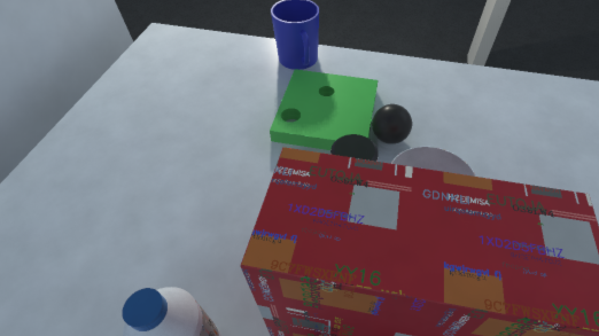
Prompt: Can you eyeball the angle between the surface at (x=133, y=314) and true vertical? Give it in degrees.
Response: 90°

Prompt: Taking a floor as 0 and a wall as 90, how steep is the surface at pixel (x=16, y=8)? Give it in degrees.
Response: 90°

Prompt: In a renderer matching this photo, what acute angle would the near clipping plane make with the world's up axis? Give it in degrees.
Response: 52°

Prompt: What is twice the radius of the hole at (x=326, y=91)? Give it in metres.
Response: 0.03m

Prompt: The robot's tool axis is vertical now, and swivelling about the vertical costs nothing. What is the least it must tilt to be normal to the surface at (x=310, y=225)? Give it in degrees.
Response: 0°

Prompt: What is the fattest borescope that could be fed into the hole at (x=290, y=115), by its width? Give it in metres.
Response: 0.03m

